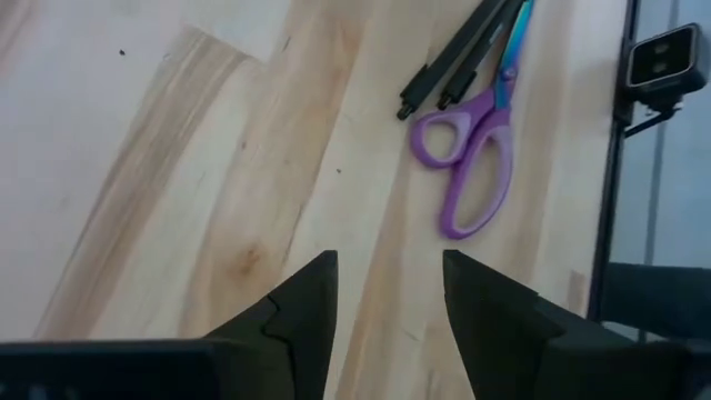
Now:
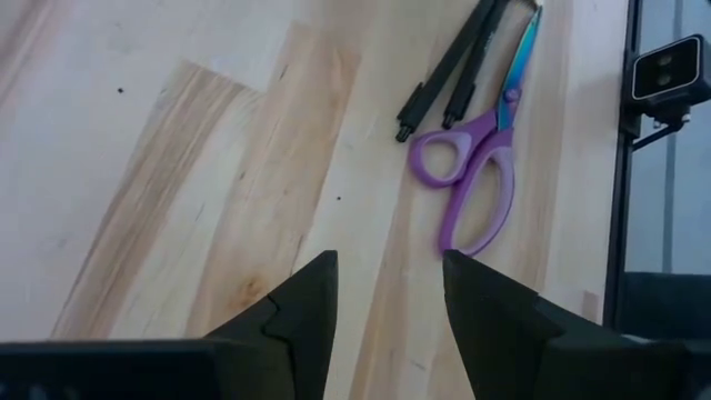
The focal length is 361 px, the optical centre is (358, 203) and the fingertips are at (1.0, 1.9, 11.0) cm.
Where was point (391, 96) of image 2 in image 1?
[394, 75]
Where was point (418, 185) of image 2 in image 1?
[417, 164]
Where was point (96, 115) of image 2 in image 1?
[96, 76]
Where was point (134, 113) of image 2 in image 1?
[136, 76]
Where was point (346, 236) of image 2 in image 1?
[344, 209]
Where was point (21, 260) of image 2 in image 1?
[22, 221]
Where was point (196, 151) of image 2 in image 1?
[197, 119]
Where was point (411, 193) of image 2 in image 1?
[410, 171]
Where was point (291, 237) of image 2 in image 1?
[291, 205]
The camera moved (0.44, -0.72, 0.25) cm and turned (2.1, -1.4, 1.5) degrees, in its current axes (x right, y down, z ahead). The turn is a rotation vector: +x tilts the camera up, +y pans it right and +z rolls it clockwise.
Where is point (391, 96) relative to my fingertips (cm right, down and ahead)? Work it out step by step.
Match in image 1: (394, 75)
Lens distortion: small
Corrected for the turn = (394, 75) rotated by (-2.1, 1.4, -1.5) degrees = (399, 88)
Disparity in x = 399 − 391 = 8 px, too small to triangulate
Estimated depth ≈ 21.6 cm
Right of the camera = (x − centre x) × depth / focal length = (391 − 358) × 21.6 / 361 = 2.0 cm
Down from the camera = (y − centre y) × depth / focal length = (96 − 203) × 21.6 / 361 = -6.4 cm
Offset = (right, down, depth) − fingertips = (2.0, -6.4, 21.6) − (1.0, 1.9, 11.0) = (1.0, -8.3, 10.6) cm
Between the fingers? no
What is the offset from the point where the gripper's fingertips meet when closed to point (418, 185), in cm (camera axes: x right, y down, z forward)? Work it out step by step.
Match in image 1: (417, 164)
Lens distortion: small
Corrected for the turn = (417, 164) rotated by (-2.1, 1.4, -1.5) degrees = (425, 176)
Disparity in y = 176 − 185 = -9 px, too small to triangulate
Estimated depth ≈ 21.5 cm
Right of the camera = (x − centre x) × depth / focal length = (418 − 358) × 21.5 / 361 = 3.6 cm
Down from the camera = (y − centre y) × depth / focal length = (185 − 203) × 21.5 / 361 = -1.1 cm
Offset = (right, down, depth) − fingertips = (3.6, -1.1, 21.5) − (1.0, 1.9, 11.0) = (2.6, -3.0, 10.5) cm
Between the fingers? no
